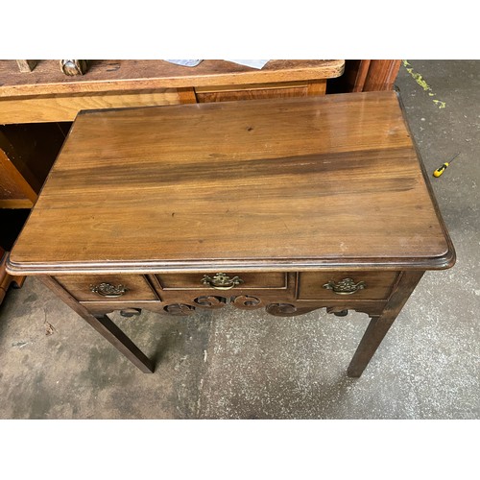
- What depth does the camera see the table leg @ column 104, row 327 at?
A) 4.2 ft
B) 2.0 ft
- A) 4.2 ft
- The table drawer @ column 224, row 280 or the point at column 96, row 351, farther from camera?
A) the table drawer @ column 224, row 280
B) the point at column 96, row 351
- B) the point at column 96, row 351
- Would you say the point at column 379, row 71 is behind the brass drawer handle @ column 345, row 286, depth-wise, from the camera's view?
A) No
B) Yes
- B) Yes
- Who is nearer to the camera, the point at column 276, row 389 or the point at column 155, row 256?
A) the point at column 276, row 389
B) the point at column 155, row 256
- B) the point at column 155, row 256
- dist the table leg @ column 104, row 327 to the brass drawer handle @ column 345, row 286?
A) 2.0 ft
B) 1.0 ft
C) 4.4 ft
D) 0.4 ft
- A) 2.0 ft
